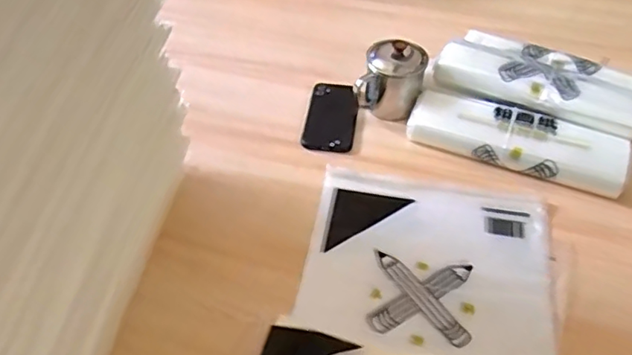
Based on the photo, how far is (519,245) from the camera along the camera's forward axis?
2.221 ft

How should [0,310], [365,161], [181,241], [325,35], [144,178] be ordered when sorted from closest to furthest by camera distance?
[0,310], [144,178], [181,241], [365,161], [325,35]

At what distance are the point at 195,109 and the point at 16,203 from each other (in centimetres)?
45.1

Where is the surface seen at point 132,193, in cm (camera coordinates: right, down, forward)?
(-18.2, 1.6, 53.8)

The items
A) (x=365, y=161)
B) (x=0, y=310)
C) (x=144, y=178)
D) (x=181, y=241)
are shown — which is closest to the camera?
(x=0, y=310)

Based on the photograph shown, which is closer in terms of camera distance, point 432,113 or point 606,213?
point 606,213

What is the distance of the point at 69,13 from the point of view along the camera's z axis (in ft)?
1.235

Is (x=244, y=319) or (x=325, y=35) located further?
(x=325, y=35)

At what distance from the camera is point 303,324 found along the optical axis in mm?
600

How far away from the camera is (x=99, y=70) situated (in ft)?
1.436

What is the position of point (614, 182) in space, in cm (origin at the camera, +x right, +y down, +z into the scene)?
(38.0, 0.7, 70.4)

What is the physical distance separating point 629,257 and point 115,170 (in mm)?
594

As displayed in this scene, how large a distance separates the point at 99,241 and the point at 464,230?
43.6 centimetres

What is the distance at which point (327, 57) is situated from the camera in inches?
35.94

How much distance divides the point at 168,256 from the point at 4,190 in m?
0.364

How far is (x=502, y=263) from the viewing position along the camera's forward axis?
2.168 feet

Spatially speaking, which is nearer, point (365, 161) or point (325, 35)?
point (365, 161)

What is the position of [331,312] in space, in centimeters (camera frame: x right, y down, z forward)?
(1.7, 15.1, 61.1)

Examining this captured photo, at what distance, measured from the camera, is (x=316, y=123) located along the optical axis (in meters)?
0.812

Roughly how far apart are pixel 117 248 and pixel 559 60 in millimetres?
672

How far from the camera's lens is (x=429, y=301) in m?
0.628

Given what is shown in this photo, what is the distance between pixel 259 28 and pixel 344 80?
6.97 inches

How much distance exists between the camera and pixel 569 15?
1030 mm
